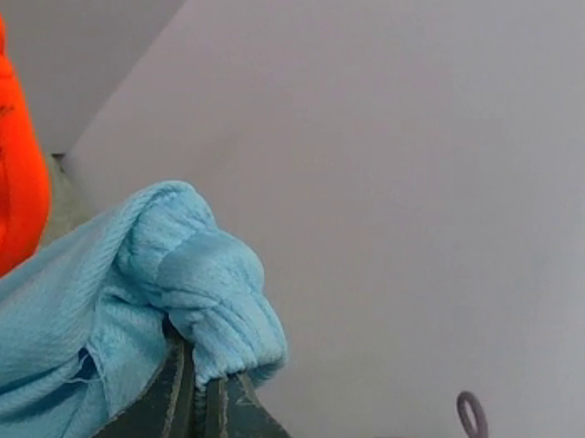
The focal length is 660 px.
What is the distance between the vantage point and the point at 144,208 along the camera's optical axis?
152mm

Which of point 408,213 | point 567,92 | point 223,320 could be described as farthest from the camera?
point 408,213

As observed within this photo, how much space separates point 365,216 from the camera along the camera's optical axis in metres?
0.79

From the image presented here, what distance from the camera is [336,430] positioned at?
0.83 meters

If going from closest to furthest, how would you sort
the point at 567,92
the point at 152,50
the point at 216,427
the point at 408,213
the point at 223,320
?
the point at 216,427 < the point at 223,320 < the point at 567,92 < the point at 408,213 < the point at 152,50

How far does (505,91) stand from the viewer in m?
0.71

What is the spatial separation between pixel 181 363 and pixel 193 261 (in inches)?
1.04

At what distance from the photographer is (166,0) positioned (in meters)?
0.87

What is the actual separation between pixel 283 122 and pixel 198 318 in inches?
28.11

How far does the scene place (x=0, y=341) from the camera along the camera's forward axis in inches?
5.39

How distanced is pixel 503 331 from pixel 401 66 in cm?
31.5

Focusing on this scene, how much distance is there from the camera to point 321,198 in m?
0.82

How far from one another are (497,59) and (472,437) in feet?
1.35

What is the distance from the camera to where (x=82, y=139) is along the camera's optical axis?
3.292ft

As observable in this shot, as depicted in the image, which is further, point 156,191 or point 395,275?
point 395,275

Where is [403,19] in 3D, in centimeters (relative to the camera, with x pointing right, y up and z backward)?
(12.1, 21.9, -75.9)

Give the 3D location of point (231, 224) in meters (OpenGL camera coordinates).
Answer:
(-0.083, -0.009, -0.884)

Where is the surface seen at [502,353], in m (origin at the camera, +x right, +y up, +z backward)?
(0.230, -0.149, -0.729)

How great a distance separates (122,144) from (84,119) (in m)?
0.07

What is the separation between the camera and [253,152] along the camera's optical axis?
86.1 cm

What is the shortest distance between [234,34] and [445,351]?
1.556 feet

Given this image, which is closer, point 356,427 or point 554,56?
point 554,56

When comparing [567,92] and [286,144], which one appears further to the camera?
[286,144]
